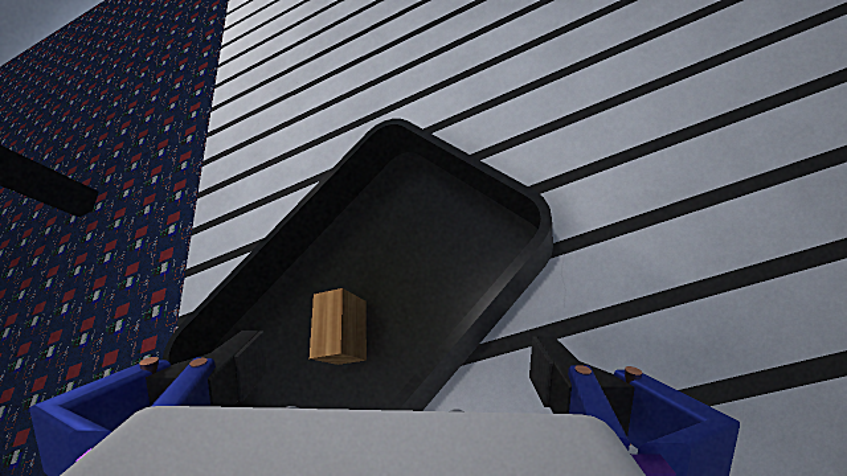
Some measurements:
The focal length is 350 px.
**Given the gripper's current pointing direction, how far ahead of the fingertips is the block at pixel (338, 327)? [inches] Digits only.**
3.1

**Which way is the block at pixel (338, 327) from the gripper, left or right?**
left

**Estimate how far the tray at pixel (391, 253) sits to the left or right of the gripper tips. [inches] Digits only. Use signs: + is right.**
-0.6

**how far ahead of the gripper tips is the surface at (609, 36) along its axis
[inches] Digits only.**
7.7

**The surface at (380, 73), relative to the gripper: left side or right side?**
left

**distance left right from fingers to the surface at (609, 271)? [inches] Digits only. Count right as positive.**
4.8

